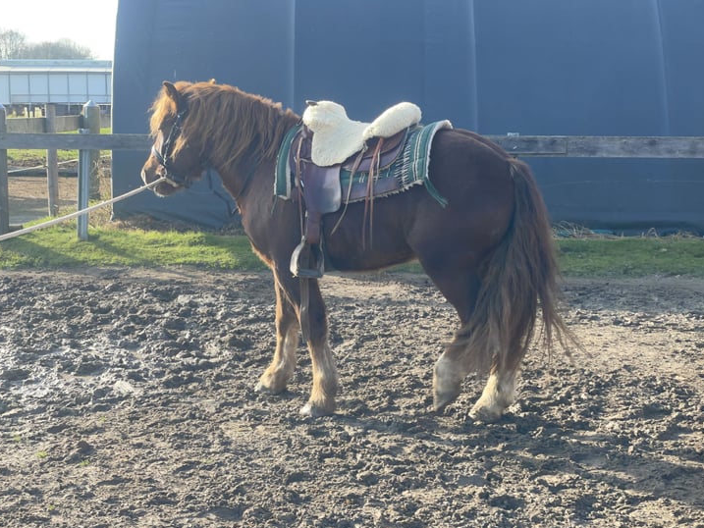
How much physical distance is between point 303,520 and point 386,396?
1660mm

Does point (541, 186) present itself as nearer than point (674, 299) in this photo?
No

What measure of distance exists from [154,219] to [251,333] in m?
4.58

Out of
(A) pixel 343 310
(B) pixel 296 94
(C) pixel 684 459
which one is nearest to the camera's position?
(C) pixel 684 459

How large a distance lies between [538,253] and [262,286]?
370 centimetres

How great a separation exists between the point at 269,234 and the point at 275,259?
16cm

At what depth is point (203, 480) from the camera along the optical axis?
3801 mm

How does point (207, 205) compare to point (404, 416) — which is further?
point (207, 205)

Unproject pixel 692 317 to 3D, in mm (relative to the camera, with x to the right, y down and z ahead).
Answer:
(2797, 439, 6702)

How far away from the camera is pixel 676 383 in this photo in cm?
511

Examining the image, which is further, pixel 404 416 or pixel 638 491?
pixel 404 416

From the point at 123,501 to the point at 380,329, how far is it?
3.14 metres

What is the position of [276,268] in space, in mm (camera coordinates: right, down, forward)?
(-457, 27, 4912)

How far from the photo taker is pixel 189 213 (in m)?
10.3

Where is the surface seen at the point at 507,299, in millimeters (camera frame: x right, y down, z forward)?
(817, 189, 4291)

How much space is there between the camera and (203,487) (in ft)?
12.2

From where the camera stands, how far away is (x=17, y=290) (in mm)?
7267

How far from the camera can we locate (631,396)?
4.91 m

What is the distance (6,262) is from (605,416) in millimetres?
6266

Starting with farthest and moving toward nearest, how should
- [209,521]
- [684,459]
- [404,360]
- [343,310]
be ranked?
[343,310] > [404,360] > [684,459] > [209,521]

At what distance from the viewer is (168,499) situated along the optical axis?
141 inches

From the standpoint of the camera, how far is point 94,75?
43.1m

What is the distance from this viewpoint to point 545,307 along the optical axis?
4445 mm
